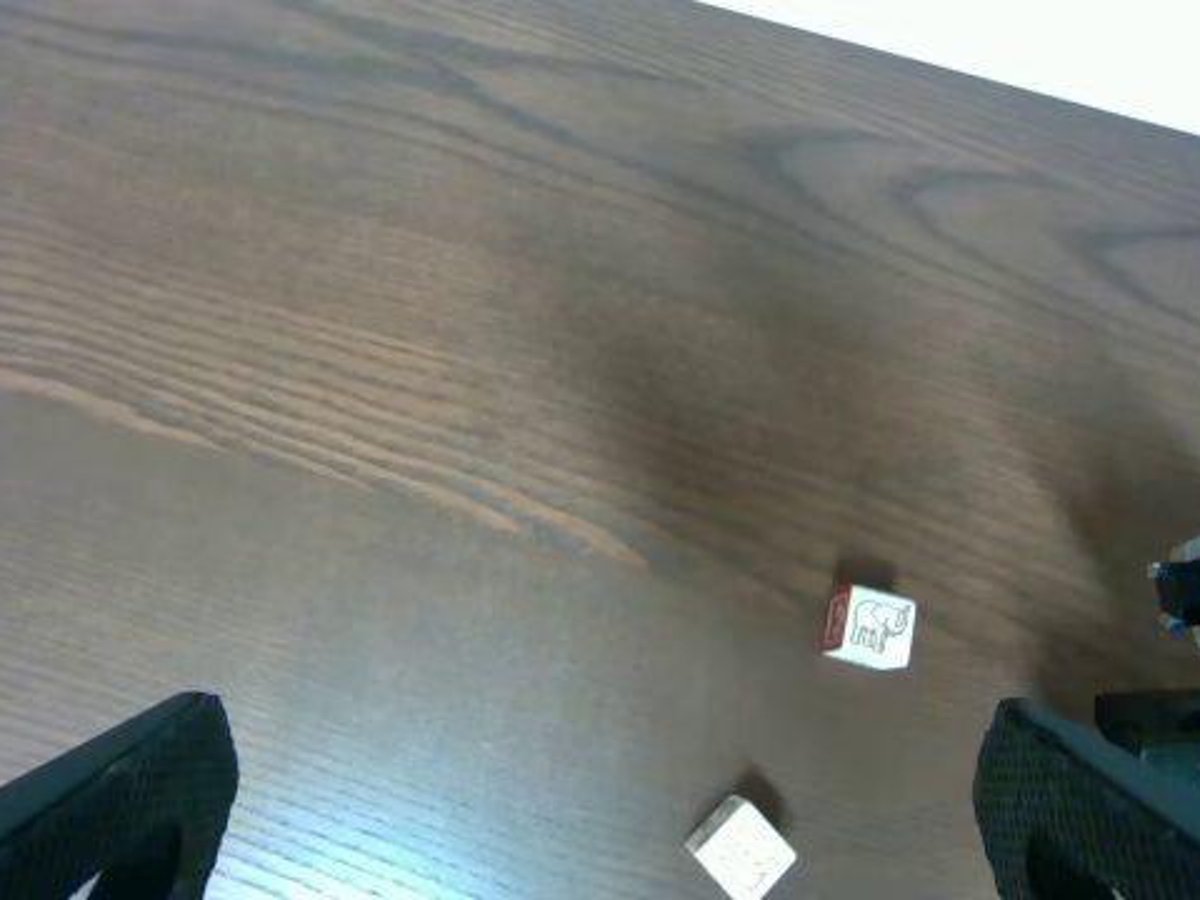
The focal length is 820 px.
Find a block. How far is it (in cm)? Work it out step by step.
Location: (868, 641)
Endpoints: (829, 620), (910, 636)
Span in the image = √((910 - 829)² + (636 - 620)²) = 83 px
True span ≈ 3.5 cm
Distance from the camera = focal length · true span / span in the image = 820 · 3.5 / 83 = 34.6 cm
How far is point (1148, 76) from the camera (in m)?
0.474
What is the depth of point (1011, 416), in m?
0.429
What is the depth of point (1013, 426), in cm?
42.7
